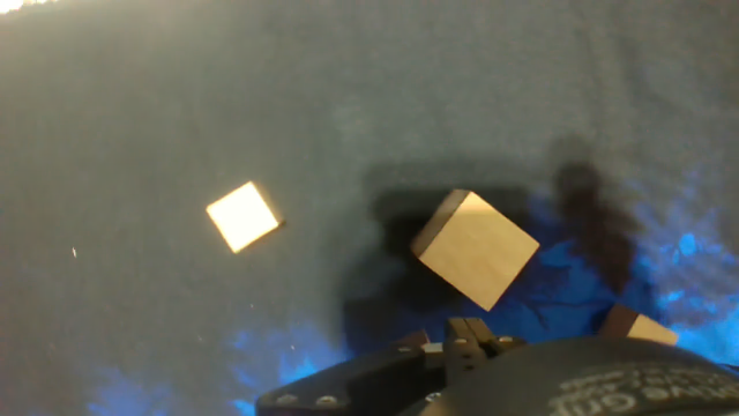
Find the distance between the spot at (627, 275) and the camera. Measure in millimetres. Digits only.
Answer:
348
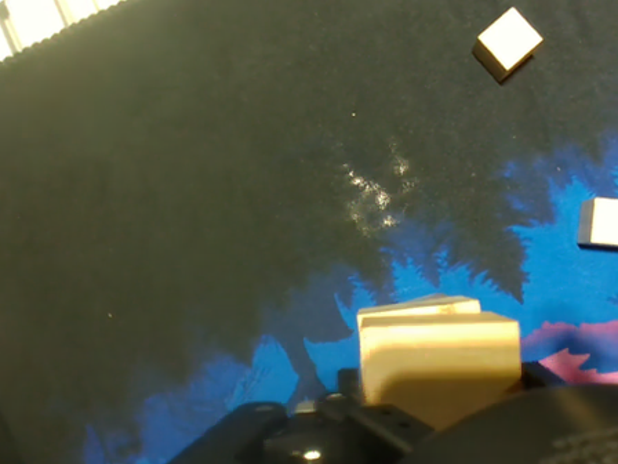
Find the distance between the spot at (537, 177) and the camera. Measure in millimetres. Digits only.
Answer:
430
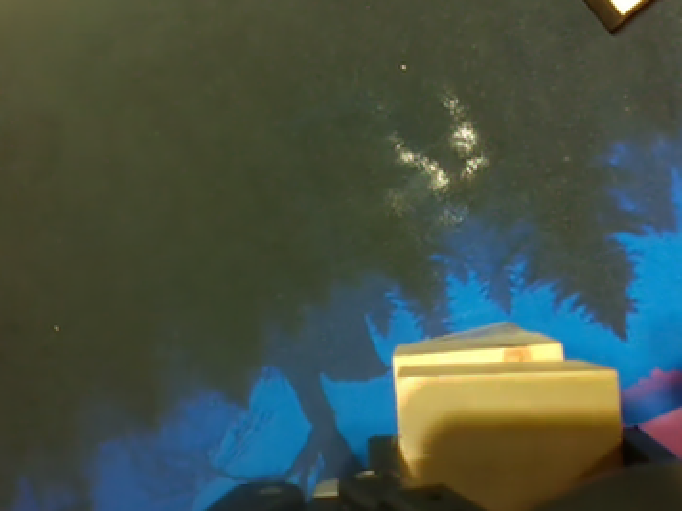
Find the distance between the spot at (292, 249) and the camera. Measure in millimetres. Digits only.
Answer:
448
